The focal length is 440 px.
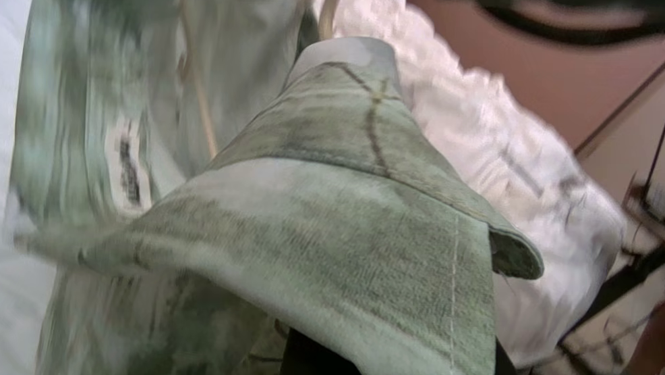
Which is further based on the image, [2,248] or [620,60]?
[620,60]

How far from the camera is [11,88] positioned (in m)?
0.58

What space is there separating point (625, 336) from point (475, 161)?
1.58m

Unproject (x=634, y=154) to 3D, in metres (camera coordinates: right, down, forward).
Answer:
(1.750, -0.190, 2.550)

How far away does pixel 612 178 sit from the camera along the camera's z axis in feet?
8.64

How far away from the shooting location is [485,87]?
1.46m

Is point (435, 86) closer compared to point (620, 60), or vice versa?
point (435, 86)

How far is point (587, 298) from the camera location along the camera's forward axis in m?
1.05

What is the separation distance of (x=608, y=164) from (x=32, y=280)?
116.10 inches

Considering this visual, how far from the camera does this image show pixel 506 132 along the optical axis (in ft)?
4.16

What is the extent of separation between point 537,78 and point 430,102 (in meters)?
1.54

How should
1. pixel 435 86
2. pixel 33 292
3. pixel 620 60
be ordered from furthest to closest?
pixel 620 60
pixel 435 86
pixel 33 292

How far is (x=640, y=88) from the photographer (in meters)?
2.24

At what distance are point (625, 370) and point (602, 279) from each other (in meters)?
0.63

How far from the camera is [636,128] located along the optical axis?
250.2cm

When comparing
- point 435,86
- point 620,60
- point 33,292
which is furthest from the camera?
point 620,60

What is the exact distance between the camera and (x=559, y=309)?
3.211 feet

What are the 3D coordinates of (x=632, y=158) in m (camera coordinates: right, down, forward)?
(1.750, -0.167, 2.560)

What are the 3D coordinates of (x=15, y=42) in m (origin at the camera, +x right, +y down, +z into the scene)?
(-0.477, -0.218, 0.657)

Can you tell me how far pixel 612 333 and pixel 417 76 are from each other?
1.67 m

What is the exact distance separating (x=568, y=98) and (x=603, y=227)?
1252mm

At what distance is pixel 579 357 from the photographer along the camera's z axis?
1645mm
